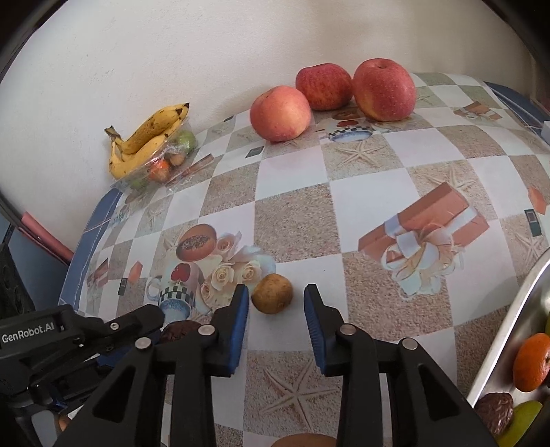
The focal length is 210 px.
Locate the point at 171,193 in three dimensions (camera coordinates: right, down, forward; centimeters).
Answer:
(-14.5, -6.1, 27.0)

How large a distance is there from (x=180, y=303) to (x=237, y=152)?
0.649 ft

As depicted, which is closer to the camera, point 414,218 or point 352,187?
point 414,218

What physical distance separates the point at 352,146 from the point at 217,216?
0.480 feet

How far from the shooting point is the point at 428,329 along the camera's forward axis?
8.8cm

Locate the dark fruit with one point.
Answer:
(179, 330)

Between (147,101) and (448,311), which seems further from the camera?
(147,101)

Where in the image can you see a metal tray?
(509,330)

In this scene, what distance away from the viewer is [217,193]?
220 millimetres

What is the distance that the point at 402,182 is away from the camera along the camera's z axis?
0.446ft

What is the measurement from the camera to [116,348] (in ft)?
0.26

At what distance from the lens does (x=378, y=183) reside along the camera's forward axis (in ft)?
0.47

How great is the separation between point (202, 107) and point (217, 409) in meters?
0.45

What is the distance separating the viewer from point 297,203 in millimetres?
167

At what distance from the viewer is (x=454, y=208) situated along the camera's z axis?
0.11 meters

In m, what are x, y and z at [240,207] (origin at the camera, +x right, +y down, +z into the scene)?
(-0.031, -0.027, 0.192)

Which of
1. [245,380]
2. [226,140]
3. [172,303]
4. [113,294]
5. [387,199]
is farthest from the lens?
[226,140]

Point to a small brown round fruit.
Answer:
[272, 293]

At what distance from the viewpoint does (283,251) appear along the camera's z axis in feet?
0.50

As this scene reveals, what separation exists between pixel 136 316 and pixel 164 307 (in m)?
0.08
